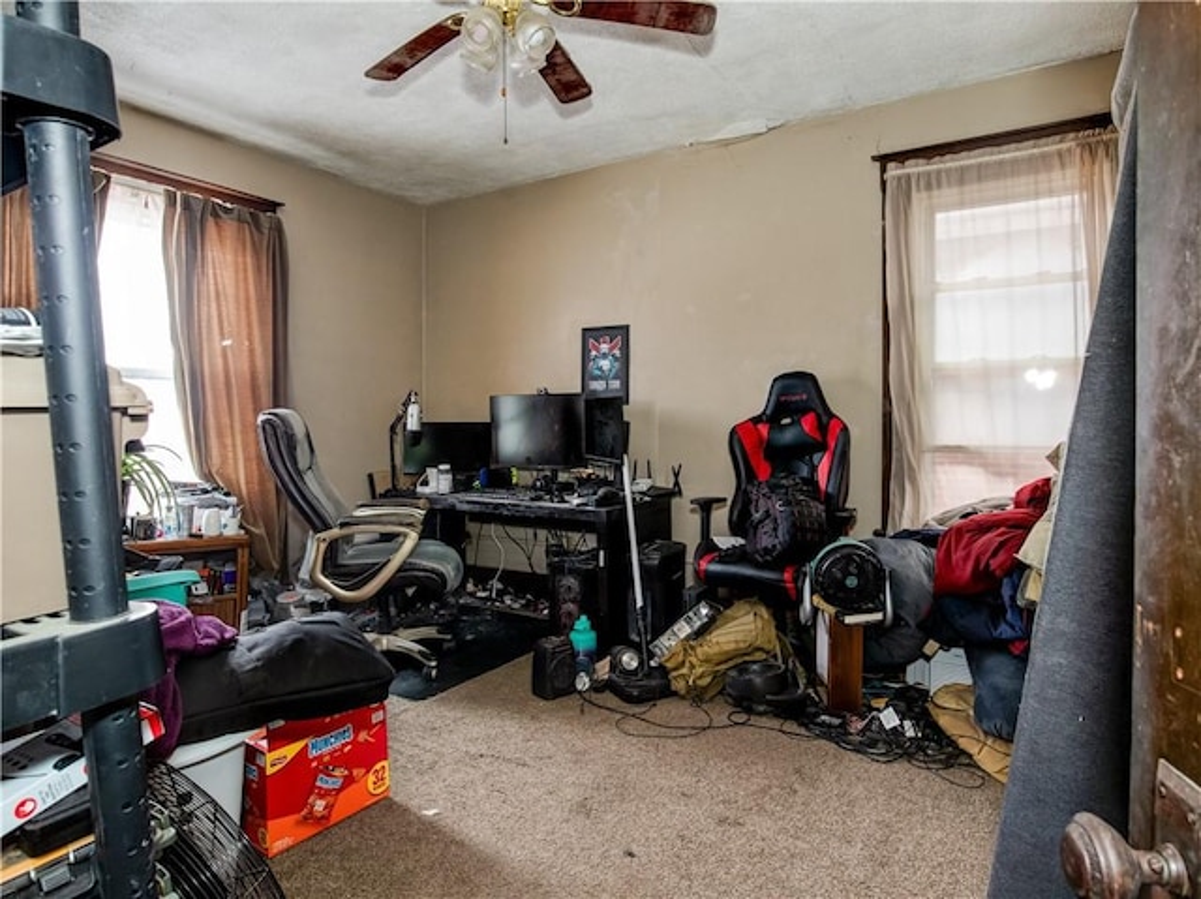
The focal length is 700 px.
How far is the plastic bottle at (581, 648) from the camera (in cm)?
303.8
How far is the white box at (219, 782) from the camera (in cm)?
158.9
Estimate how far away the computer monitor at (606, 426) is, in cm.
378.7
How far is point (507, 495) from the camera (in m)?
3.785
